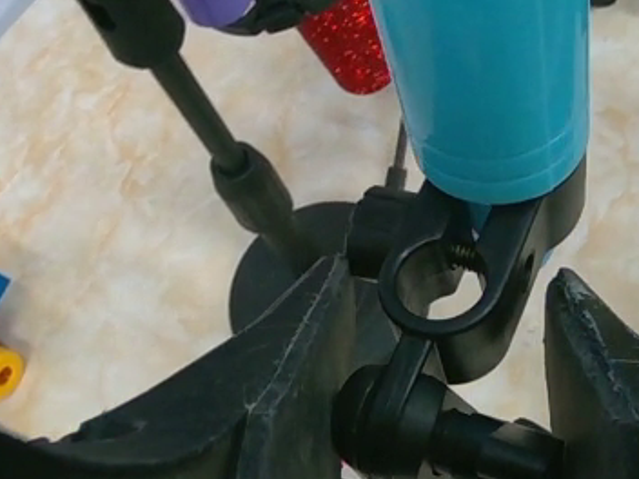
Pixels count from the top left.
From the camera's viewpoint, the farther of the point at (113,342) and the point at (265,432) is the point at (113,342).
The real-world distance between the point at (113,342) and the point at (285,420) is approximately 40.0 centimeters.
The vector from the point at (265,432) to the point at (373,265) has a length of 6.3 centimeters.
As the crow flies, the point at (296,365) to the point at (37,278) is 43.5 centimeters.
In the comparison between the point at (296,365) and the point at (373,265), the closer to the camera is the point at (296,365).
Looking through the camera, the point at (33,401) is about 46.7 centimeters away.
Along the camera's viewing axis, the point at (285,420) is 8.6 centimeters out.
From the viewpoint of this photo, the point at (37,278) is 50.1 centimeters away.
